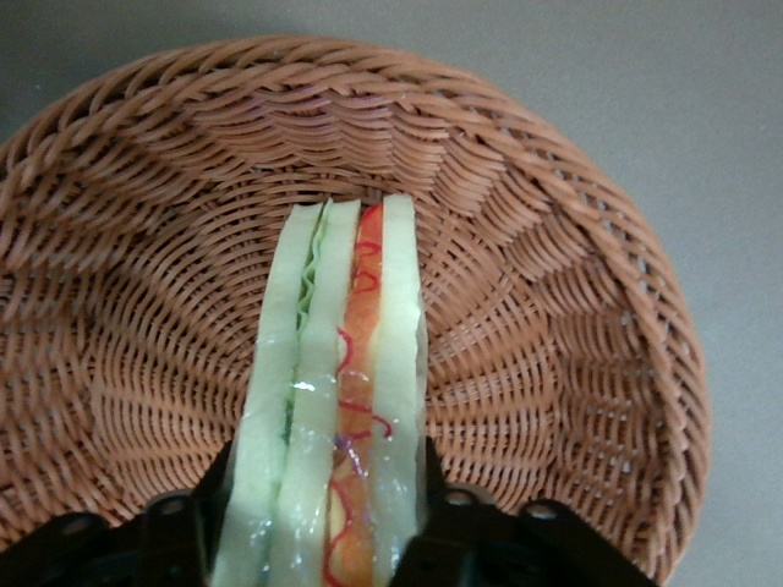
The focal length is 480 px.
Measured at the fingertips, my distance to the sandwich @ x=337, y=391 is 1.7 in.
